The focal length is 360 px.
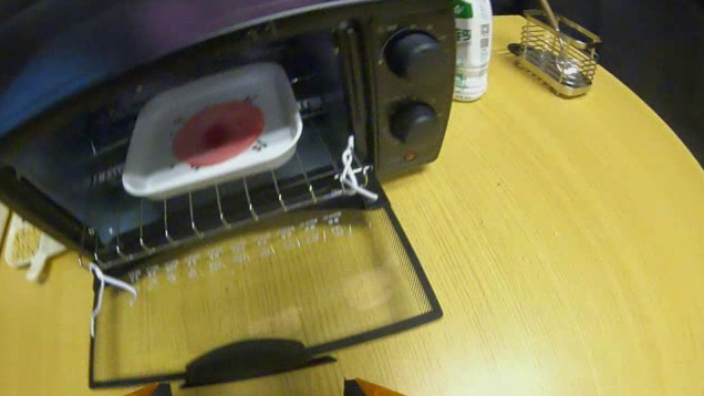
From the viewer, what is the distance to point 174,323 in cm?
25.4

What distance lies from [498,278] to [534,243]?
5.1 cm

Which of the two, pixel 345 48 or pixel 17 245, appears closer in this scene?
pixel 345 48

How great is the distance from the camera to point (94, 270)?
0.800 ft

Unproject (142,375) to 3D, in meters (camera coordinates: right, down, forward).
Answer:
(-0.166, 0.168, 0.227)

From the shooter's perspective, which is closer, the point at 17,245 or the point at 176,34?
the point at 176,34

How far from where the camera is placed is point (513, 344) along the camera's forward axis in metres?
0.239

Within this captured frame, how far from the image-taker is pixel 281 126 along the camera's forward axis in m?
0.270

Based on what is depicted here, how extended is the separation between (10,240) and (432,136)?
1.557ft

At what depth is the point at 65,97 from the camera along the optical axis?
140 mm

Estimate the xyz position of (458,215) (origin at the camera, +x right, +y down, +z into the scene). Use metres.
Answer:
(0.094, 0.015, 0.308)

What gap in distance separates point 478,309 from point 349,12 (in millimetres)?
243

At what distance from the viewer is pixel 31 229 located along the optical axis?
0.295 m

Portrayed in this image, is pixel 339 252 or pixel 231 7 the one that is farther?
pixel 339 252

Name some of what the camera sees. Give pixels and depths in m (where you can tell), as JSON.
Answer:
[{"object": "wire rack", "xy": [216, 210]}, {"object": "wire basket", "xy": [559, 53]}, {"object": "white square plate", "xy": [210, 133], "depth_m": 0.274}, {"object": "black toaster oven", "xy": [249, 50]}, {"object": "white bottle", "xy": [468, 28], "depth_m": 0.313}, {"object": "small pale utensil", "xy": [33, 249], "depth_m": 0.279}]

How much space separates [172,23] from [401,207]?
0.240m

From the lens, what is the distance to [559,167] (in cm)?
33.1

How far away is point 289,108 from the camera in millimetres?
276
